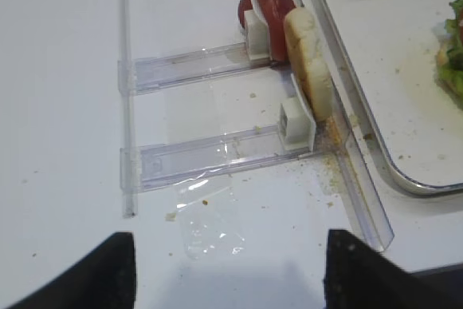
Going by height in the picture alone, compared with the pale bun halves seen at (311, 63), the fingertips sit lower.
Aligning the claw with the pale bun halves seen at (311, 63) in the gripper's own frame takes 5.4 centimeters right and 4.1 centimeters up.
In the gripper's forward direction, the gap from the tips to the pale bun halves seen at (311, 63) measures 15.6 centimeters.
